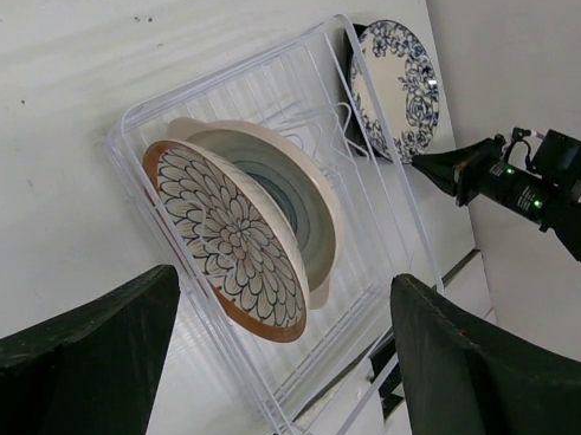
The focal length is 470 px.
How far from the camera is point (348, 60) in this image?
2.245 ft

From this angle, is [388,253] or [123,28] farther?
[388,253]

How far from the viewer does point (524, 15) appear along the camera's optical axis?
748 mm

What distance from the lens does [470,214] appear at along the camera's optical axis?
0.94 metres

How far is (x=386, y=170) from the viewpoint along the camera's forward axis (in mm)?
750

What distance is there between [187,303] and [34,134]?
8.75 inches

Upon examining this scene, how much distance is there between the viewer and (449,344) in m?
0.09

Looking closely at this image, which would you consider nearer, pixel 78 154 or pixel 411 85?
pixel 78 154

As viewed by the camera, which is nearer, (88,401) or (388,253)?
(88,401)

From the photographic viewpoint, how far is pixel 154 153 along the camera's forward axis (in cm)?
39.4

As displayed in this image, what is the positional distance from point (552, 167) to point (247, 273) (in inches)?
16.50

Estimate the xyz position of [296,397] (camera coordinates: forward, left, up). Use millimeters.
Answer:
(609, -8, -239)

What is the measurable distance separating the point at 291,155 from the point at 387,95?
41.8 cm

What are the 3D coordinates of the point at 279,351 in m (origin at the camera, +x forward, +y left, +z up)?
(0.592, 0.013, -0.172)

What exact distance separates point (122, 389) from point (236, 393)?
47.2 cm

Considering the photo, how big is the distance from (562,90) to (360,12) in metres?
0.35

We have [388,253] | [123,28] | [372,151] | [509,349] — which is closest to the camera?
[509,349]

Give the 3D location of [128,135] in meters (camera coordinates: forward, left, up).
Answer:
(0.467, 0.161, 0.082)

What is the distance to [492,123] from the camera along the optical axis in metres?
0.85

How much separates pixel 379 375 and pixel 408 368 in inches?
25.25

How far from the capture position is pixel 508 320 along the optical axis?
966 mm

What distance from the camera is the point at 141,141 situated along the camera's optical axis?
1.563 feet

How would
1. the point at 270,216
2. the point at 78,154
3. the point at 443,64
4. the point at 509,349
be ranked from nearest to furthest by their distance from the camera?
the point at 509,349 < the point at 270,216 < the point at 78,154 < the point at 443,64
